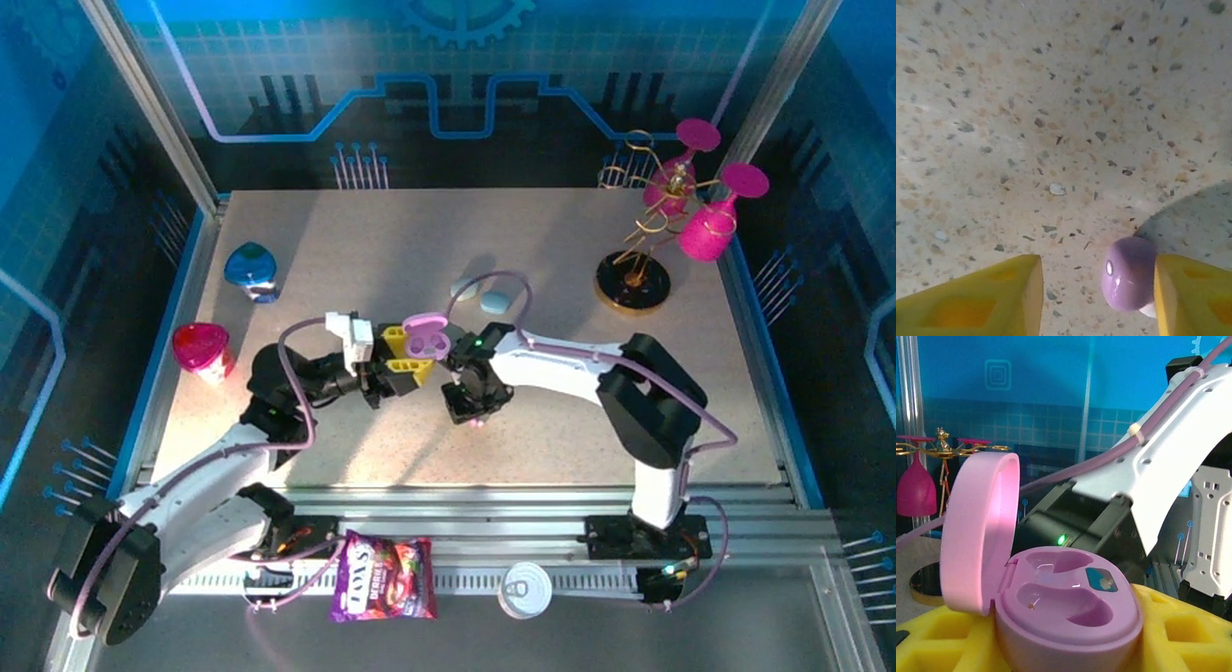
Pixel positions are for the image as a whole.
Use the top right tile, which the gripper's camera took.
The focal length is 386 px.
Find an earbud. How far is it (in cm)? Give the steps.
Position in the image: (1127, 273)
Edge pixels: (1128, 310), (1129, 236)
Apparent span = sqrt((1129 - 1128)**2 + (310 - 236)**2) = 74 px
Actual span ~ 2.0 cm
Depth = focal length * actual span / apparent span = 386 * 2.0 / 74 = 10.4 cm
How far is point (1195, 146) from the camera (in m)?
0.100
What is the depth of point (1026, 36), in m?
0.094
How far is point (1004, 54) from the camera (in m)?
0.096
